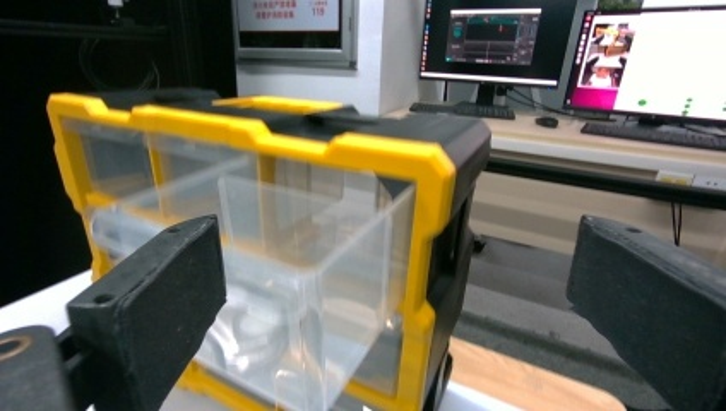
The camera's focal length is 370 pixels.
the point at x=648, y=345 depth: 7 cm
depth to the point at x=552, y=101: 159 cm
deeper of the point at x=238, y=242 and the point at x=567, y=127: The point at x=567, y=127
